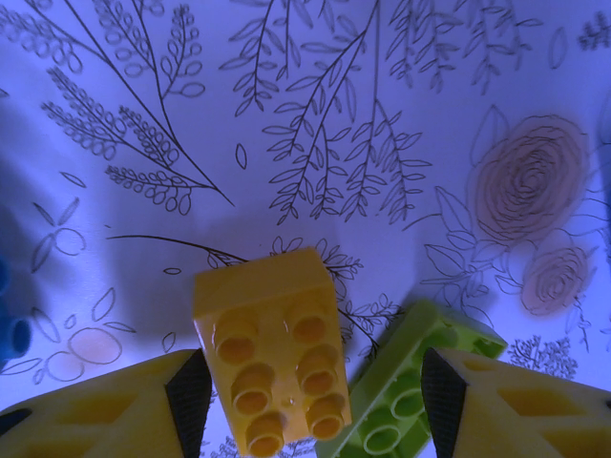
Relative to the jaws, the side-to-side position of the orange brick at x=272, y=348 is 1 cm to the left.
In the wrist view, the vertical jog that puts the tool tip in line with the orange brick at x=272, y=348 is 1 cm up.
